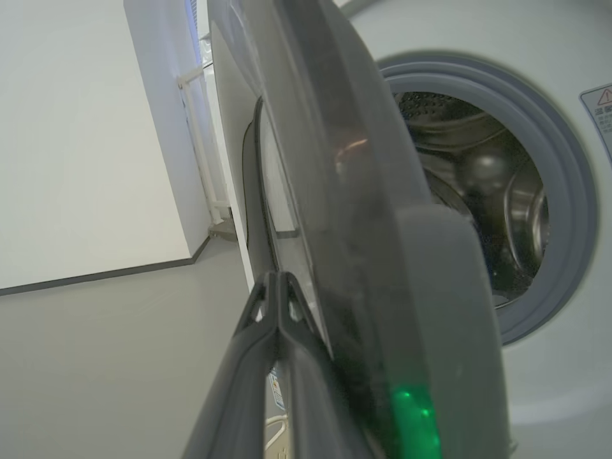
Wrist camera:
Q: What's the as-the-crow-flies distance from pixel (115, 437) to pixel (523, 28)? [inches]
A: 35.2 inches
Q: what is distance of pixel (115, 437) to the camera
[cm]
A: 61.4 centimeters
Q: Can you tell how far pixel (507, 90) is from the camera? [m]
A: 0.243 meters
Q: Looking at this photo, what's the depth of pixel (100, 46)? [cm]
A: 129.0 centimeters
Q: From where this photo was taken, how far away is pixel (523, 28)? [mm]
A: 224 millimeters
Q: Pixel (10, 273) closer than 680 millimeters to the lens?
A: no
